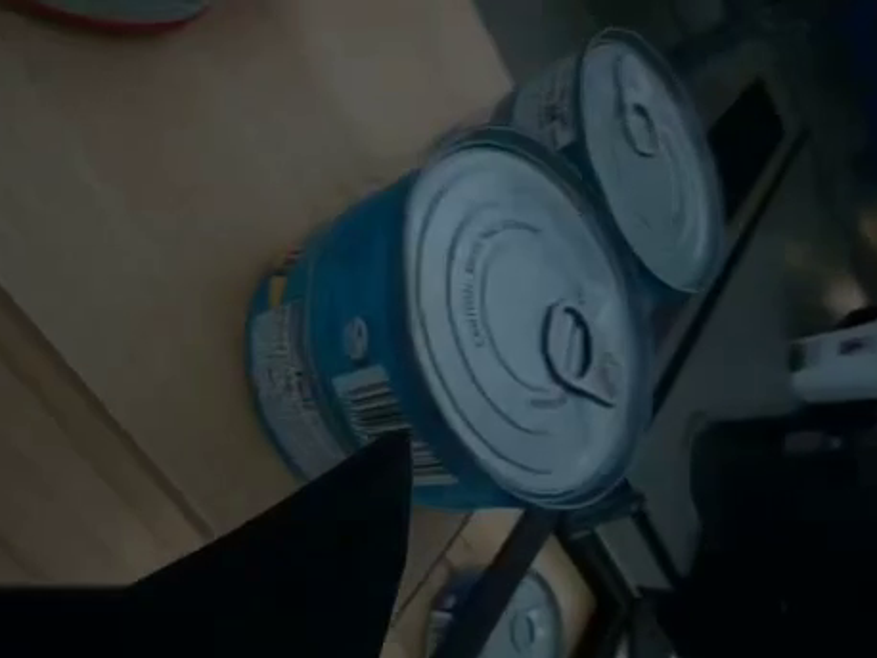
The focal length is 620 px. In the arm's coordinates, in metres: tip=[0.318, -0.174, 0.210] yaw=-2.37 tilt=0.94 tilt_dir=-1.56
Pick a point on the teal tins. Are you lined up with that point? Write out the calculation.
Teal tins: pixel (450, 328)
Where the gripper would land, going straight down: (487, 460)
Error right in the image ≈ -0.010 m
Error up in the image ≈ 0.025 m
Image right, in the arm's axes = (cos(yaw), sin(yaw)) = (cos(-2.37), sin(-2.37)) = (-0.717, -0.697)
Image up, in the arm's axes = (-sin(yaw), cos(yaw)) = (0.697, -0.717)
Move = error right · image right + error up · image up = -0.010 · (-0.717, -0.697) + 0.025 · (0.697, -0.717) = (0.025, -0.011) m
Goal = tip + move = (0.318, -0.174) + (0.025, -0.011) = (0.343, -0.185) m
Length of the move = √(0.025² + (-0.011)²) = 0.027 m
Lined up (within 0.02 m)? 0.027 ≥ 0.02, so no
